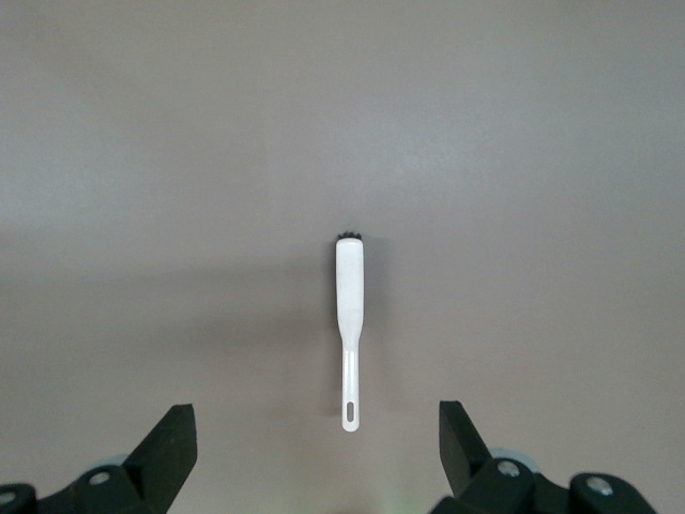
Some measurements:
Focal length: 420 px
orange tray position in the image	not in this picture
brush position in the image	[349, 288]
